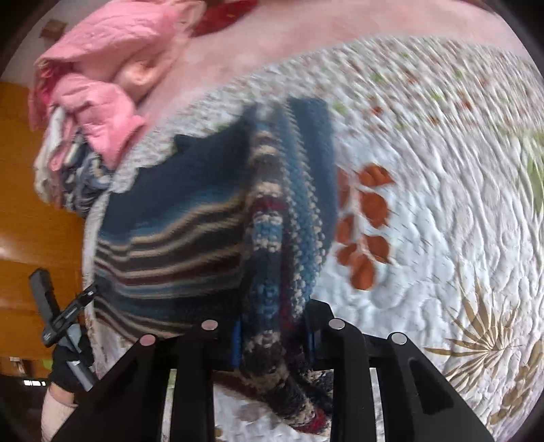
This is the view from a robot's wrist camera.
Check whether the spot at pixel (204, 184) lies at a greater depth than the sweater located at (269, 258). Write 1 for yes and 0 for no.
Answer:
1
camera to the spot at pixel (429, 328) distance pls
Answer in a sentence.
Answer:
The camera sees the spot at pixel (429, 328) at a depth of 10.4 centimetres.
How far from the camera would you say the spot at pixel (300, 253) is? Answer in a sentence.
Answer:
The spot at pixel (300, 253) appears at a camera distance of 10.1 centimetres.
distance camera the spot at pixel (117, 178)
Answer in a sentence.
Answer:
The spot at pixel (117, 178) appears at a camera distance of 40.1 centimetres.
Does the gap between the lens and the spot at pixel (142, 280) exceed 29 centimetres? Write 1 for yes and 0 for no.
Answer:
0
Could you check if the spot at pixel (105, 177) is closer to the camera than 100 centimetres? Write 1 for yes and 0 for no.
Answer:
1
